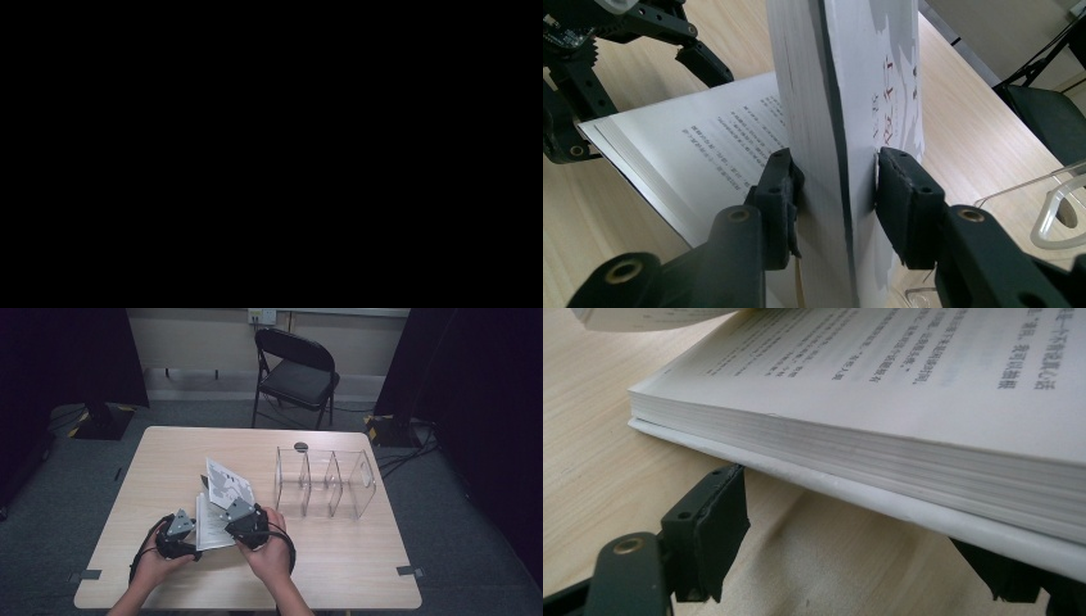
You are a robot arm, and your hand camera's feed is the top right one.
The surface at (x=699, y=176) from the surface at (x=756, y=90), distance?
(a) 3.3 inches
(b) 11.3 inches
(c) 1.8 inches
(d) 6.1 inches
(a)
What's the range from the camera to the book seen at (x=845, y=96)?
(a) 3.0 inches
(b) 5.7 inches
(a)
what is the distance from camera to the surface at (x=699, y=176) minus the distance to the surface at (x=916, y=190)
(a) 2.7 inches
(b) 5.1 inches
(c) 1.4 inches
(a)
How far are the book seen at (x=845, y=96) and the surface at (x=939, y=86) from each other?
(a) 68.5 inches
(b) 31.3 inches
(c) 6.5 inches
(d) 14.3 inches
(d)
